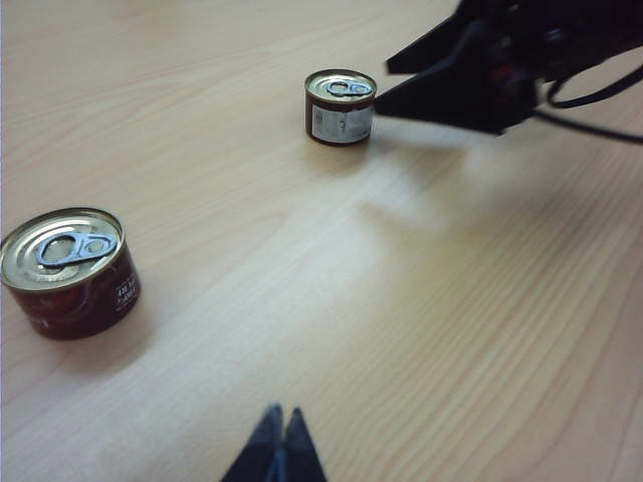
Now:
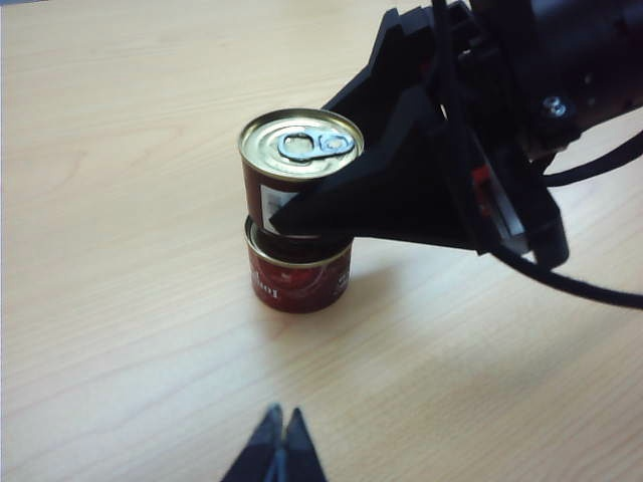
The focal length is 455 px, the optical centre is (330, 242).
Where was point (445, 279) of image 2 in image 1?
[244, 270]
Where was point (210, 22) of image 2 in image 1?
out of view
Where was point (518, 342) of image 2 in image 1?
[311, 315]
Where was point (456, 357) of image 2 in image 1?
[251, 344]
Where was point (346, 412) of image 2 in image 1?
[133, 427]
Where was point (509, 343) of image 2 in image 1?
[302, 318]
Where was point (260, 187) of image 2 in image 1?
moved
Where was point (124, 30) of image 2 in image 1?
out of view
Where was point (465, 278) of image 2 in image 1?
[263, 265]
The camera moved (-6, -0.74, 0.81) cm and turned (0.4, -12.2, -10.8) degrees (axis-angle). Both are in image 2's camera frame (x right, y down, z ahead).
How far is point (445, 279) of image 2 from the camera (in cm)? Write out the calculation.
Match in image 1: (244, 270)
Lens distortion: small
With the camera's turn undone = (244, 270) rotated by (-0.4, 12.2, 10.8) degrees = (337, 265)
Parallax in x = 337 - 445 = -108 px
Pixels from centre = 337 - 330 = 7 px
Depth = (focal length * move right - pixels from centre * move ahead) / parallax = (455 * (-6) - 7 * 0.81) / (-108) = (-2730 - 5.67) / (-108) = -2735.67 / (-108) = 25.3 cm
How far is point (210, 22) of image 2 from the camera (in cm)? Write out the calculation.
Match in image 1: out of view, so can't triangulate
Depth by eye ~ 52.8 cm
